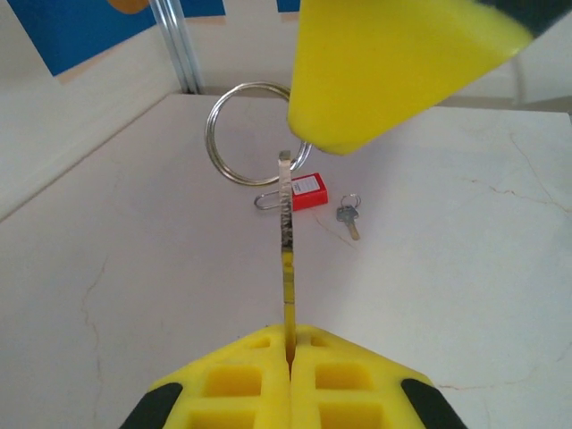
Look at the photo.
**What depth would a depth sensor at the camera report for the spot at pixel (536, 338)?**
The depth is 270mm.

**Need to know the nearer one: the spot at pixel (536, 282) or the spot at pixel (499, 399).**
Should be the spot at pixel (499, 399).

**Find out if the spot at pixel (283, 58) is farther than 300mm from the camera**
Yes

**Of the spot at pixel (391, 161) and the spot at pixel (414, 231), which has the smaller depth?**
Should be the spot at pixel (414, 231).

